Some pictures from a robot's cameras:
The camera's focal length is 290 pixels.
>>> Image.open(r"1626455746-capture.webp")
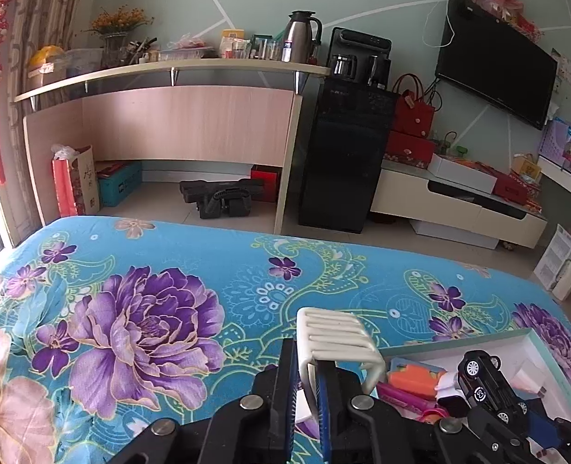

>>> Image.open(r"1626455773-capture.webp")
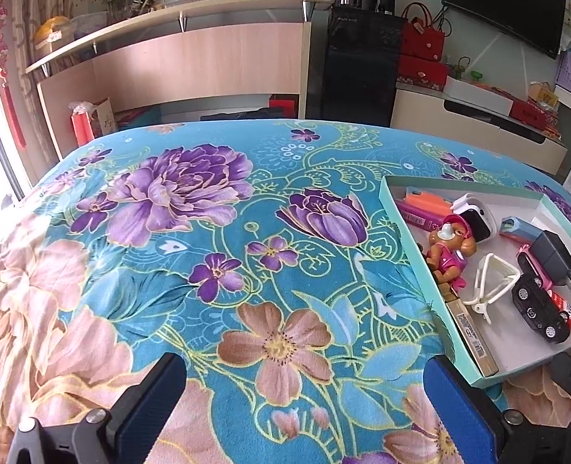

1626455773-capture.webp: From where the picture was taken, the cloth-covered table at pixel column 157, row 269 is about 23.0 cm away.
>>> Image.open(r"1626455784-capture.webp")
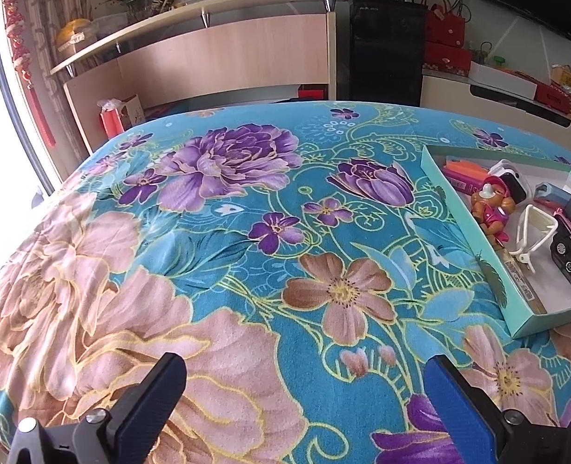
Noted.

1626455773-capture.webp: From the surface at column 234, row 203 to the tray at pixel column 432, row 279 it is 20.6 cm.
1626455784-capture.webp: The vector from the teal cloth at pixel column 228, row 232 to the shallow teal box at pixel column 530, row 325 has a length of 24.7 cm.
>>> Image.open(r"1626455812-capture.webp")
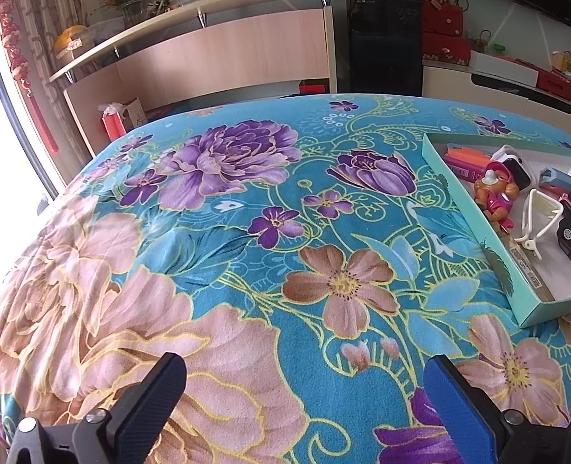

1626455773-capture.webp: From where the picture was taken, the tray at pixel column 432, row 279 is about 18.7 cm away.
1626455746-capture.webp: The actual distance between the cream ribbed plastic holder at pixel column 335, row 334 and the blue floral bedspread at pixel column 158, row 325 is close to 24.3 cm.
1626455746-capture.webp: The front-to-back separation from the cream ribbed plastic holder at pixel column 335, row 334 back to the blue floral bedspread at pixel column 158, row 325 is 17.2 cm.
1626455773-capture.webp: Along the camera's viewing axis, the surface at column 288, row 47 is 120.7 cm out.
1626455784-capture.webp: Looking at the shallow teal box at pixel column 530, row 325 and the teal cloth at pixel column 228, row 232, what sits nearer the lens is the shallow teal box.
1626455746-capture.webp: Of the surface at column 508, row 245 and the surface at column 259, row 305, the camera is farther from the surface at column 508, row 245.
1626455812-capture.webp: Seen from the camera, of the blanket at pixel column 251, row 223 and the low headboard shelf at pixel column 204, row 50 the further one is the low headboard shelf.
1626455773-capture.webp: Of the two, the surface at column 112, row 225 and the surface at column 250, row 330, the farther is the surface at column 112, row 225.
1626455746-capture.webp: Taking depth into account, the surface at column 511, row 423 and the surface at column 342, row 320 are 14.8 cm apart.
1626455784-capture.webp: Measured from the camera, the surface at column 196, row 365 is 15.8 cm away.
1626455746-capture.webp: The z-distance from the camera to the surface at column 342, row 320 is 12.3 cm.
